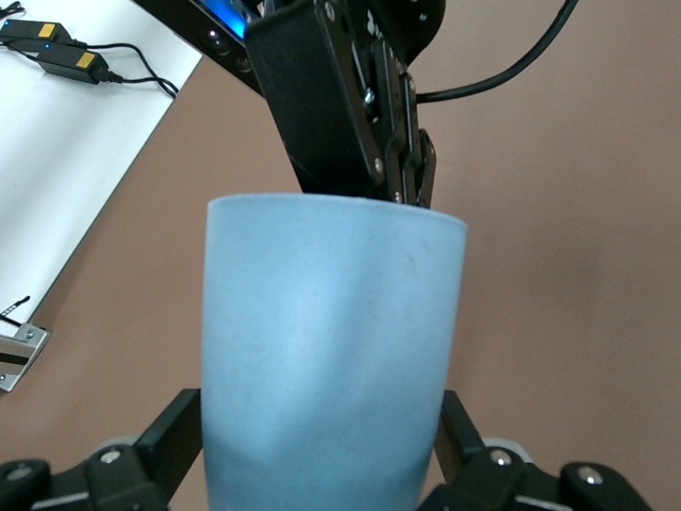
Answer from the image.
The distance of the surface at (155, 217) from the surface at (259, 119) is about 213 millimeters.
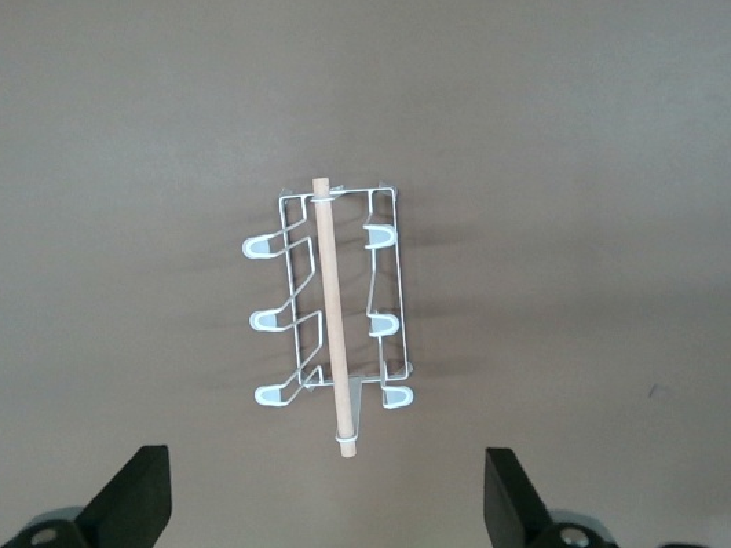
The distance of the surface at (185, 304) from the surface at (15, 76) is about 322 millimeters.
